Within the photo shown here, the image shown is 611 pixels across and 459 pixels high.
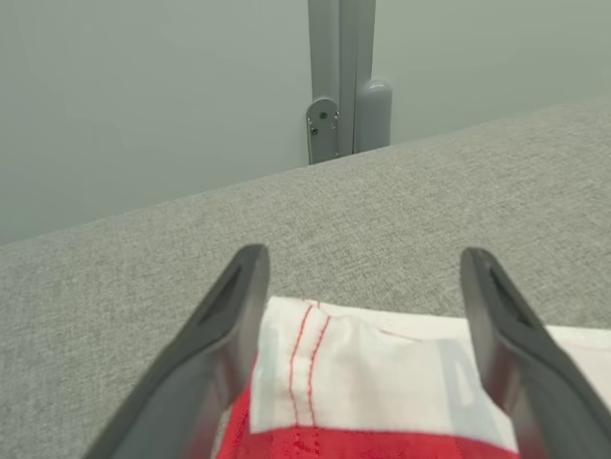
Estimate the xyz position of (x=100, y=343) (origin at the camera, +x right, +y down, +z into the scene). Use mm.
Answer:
(-65, 36, 157)

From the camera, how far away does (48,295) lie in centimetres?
17.6

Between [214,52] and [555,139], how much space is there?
30.2 centimetres

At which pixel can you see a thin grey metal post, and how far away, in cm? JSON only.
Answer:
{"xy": [343, 16], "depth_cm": 46.0}

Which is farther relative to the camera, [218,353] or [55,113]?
[55,113]

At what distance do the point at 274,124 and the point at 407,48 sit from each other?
0.533 ft

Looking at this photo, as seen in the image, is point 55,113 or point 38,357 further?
point 55,113

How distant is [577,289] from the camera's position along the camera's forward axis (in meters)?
0.164

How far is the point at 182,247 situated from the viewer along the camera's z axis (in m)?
0.194

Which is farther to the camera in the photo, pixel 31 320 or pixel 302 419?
pixel 31 320

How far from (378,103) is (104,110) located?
0.277 metres

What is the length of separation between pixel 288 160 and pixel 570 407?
486mm

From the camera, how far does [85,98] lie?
0.425 metres

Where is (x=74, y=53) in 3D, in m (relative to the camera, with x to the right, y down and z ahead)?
(-0.185, -0.141, 0.399)

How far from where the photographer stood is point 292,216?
0.206 meters

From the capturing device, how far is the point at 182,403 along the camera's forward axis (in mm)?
70

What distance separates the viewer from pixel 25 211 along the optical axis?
0.474 meters

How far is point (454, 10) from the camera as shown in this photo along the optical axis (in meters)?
0.490
